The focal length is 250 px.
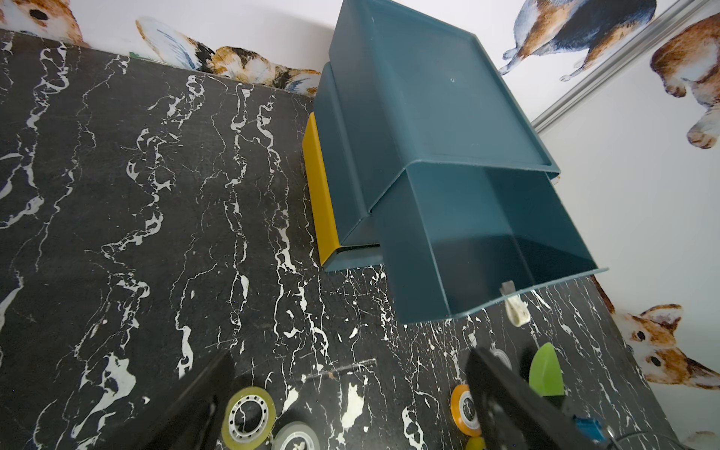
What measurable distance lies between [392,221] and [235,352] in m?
0.219

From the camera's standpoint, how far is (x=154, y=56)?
406 mm

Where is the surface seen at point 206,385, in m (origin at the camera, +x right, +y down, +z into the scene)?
(-0.044, 0.047, 0.077)

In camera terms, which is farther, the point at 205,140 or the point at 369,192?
the point at 205,140

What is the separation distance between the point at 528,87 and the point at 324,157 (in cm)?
61.8

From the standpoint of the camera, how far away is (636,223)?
1.895 ft

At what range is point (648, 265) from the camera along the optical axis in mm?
561

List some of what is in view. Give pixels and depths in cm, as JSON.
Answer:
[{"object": "teal drawer", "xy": [488, 233], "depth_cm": 27.2}, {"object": "yellow tier", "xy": [320, 186], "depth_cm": 33.3}, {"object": "tabletop", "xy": [116, 194], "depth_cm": 29.1}]

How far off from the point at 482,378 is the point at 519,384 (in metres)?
0.018

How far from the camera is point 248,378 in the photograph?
266 mm

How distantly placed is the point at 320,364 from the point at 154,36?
1.666 ft

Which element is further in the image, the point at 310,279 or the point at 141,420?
the point at 310,279

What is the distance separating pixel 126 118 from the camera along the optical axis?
334mm

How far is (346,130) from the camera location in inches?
10.29

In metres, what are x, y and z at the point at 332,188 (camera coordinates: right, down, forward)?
(-0.023, -0.034, 0.295)

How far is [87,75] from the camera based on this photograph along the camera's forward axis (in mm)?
338

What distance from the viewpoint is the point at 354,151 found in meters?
0.245

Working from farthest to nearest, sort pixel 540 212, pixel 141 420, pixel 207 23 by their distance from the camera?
1. pixel 207 23
2. pixel 540 212
3. pixel 141 420
